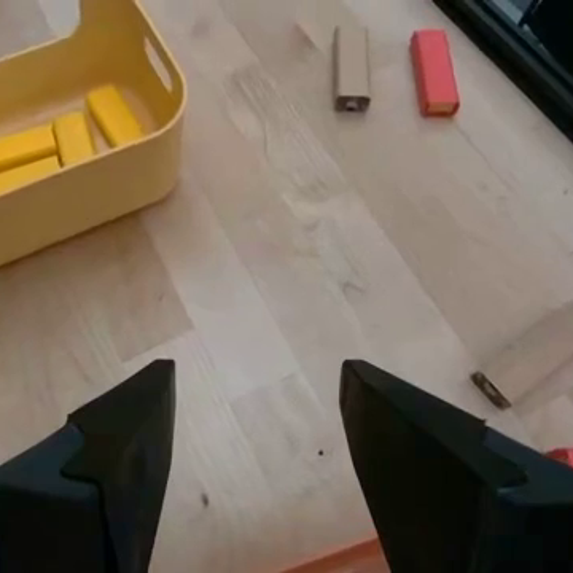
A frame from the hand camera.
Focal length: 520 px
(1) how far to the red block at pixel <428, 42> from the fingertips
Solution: 38 cm
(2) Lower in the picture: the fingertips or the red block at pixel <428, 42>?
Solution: the fingertips
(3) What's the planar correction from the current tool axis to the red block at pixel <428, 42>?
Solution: right: 15 cm; up: 9 cm
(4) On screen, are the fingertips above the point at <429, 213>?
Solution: no
